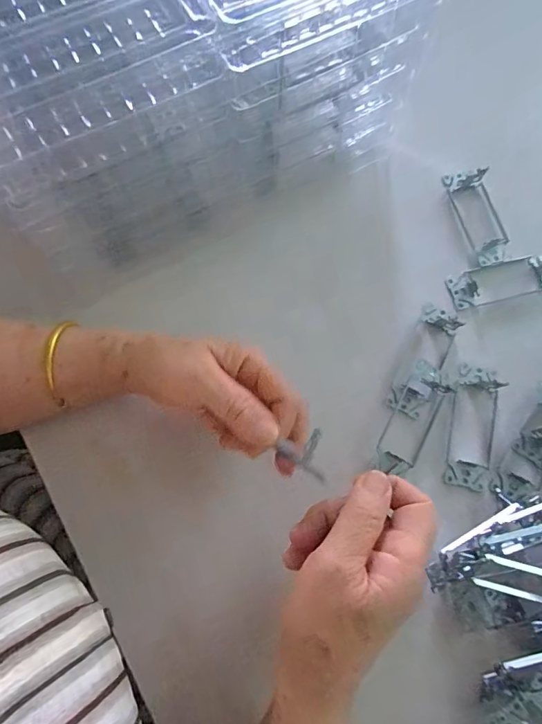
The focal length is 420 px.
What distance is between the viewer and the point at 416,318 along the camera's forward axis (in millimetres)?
381

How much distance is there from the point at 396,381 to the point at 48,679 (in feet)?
1.000

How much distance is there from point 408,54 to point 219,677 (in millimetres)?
490

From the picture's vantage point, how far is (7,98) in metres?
0.262

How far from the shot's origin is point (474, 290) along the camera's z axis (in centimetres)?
38.5

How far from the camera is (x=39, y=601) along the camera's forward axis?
0.224 metres

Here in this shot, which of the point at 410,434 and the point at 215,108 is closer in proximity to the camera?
the point at 215,108

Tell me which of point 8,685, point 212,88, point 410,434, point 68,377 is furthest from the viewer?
point 410,434

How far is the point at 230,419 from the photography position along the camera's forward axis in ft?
0.872

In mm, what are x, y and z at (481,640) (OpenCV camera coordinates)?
(154, 203, 306)

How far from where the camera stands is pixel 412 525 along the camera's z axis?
25.1cm

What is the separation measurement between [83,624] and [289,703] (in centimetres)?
12.3

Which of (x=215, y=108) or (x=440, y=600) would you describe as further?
(x=440, y=600)

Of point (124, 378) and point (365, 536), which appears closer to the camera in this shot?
point (365, 536)

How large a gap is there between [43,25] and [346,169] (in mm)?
265

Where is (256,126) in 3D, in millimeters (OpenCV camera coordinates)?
(-11, -176, 314)

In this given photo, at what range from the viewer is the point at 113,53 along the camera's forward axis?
27.6 centimetres

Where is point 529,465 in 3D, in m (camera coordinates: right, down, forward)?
(0.216, 0.086, 0.349)

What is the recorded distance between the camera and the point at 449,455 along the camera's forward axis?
1.153 feet

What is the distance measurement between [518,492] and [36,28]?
48.9 cm

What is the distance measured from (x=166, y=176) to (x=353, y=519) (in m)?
0.267

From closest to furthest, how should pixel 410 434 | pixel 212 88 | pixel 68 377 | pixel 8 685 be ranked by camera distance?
1. pixel 8 685
2. pixel 212 88
3. pixel 68 377
4. pixel 410 434

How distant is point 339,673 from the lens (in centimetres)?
22.1
